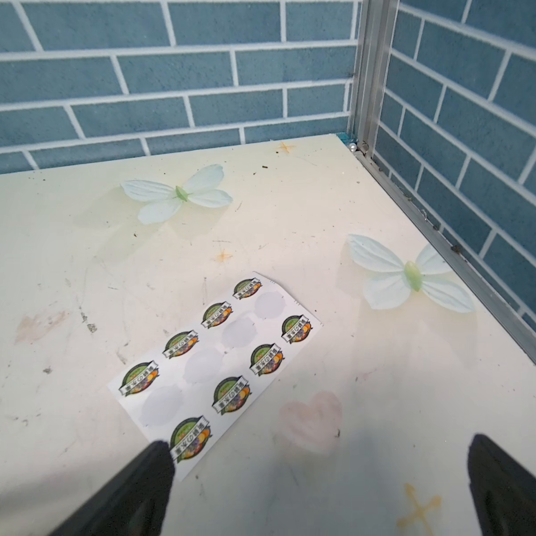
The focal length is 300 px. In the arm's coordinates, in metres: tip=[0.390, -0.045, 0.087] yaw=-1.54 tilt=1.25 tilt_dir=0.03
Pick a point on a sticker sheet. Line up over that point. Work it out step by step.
Sticker sheet: pixel (186, 389)
Going straight down, the gripper lands at: (308, 504)
Gap right in the image: about -0.074 m
Gap up in the image: about 0.052 m
Image right, in the arm's axes = (cos(yaw), sin(yaw)) = (cos(-1.54), sin(-1.54)) = (0.031, -1.000)
Image up, in the arm's axes = (-sin(yaw), cos(yaw)) = (1.000, 0.031)
Move = gap right * image right + gap up * image up = -0.074 * (0.031, -1.000) + 0.052 * (1.000, 0.031) = (0.050, 0.076) m
Goal = tip + move = (0.390, -0.045) + (0.050, 0.076) = (0.440, 0.031) m
Distance to move = sqrt(0.050^2 + 0.076^2) = 0.091 m
Lined up before moving (within 0.02 m)? 0.091 >= 0.02, so no
